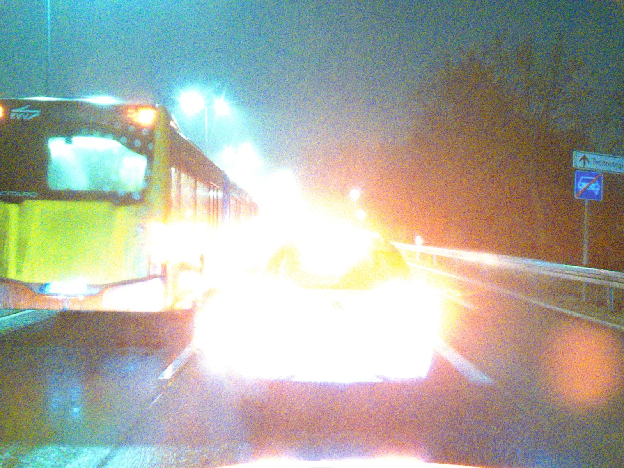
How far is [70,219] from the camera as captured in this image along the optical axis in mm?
8023

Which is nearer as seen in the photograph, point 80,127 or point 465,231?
point 80,127

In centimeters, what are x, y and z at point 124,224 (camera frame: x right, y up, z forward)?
(-239, 12, 807)

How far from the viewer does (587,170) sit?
14.0m

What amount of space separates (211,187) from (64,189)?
14.6ft

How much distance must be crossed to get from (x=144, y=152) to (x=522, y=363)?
5257mm

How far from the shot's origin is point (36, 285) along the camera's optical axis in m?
8.05

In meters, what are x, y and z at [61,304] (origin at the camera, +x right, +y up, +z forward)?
(-3.18, -0.85, 8.04)

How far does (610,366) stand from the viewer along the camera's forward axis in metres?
7.30

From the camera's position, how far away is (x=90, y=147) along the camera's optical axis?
8032 millimetres

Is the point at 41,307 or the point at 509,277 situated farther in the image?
the point at 509,277

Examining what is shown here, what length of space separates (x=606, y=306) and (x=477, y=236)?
24030mm

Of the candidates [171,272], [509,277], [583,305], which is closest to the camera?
[171,272]

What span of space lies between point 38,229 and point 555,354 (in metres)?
6.73

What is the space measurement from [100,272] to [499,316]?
702 centimetres

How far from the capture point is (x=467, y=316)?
11.4m

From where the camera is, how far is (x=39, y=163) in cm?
800

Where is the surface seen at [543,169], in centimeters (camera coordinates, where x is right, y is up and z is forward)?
(1012, 270, 2742)

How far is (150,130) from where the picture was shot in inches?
319

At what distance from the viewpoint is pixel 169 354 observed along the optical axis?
25.3 ft

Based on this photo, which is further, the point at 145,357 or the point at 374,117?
the point at 145,357

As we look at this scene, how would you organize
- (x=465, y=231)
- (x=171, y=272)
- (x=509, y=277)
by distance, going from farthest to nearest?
(x=465, y=231) > (x=509, y=277) > (x=171, y=272)

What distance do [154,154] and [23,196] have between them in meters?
1.75
